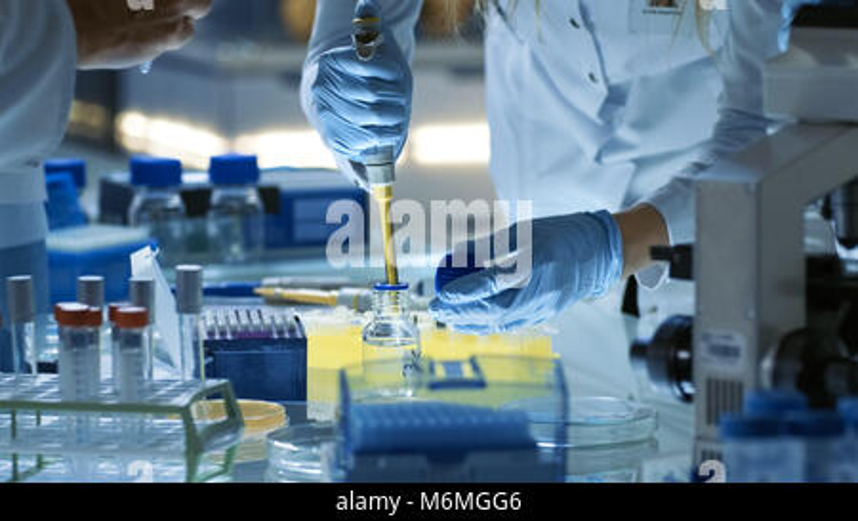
### Sanity check: how long is the petri dish at pixel <590, 420> really?
0.096 metres

